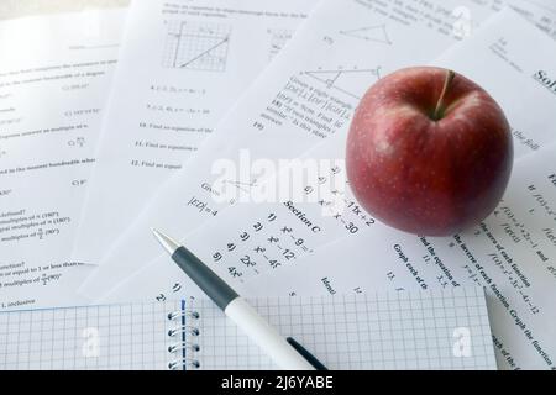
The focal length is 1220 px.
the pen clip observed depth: 0.520 m.
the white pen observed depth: 0.524 m.
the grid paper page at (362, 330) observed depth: 0.529 m.
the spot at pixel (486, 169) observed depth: 0.514 m.
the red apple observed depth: 0.507 m.
